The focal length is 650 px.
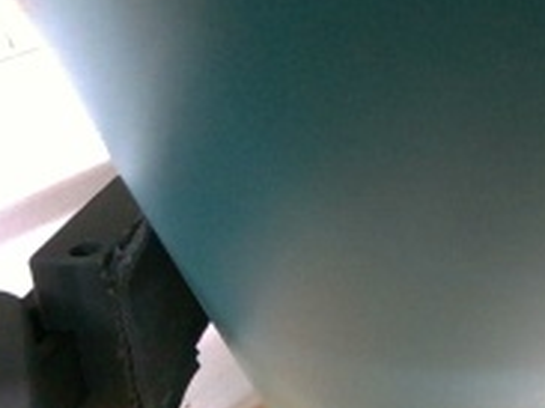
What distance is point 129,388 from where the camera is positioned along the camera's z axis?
8.4 cm

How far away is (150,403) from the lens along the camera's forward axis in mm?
87

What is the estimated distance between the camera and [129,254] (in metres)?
0.081

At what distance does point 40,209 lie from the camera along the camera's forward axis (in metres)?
0.212

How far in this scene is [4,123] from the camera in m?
0.238

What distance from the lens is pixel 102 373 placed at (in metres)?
0.084

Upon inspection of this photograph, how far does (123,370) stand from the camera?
0.272 feet

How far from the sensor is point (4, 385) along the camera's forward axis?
68 millimetres
